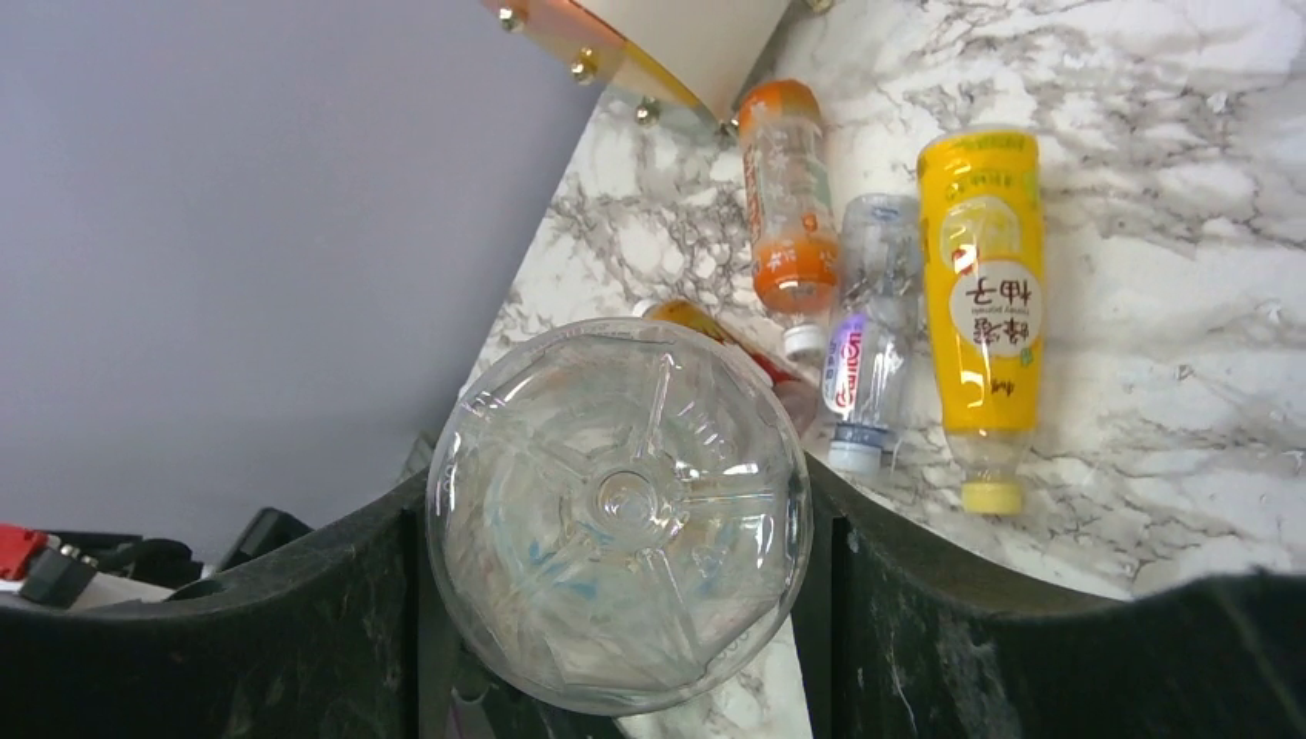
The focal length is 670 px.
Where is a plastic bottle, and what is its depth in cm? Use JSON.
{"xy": [781, 123], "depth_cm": 49.5}
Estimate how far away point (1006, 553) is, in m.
0.378
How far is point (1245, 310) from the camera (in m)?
0.329
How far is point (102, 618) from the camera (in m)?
0.046
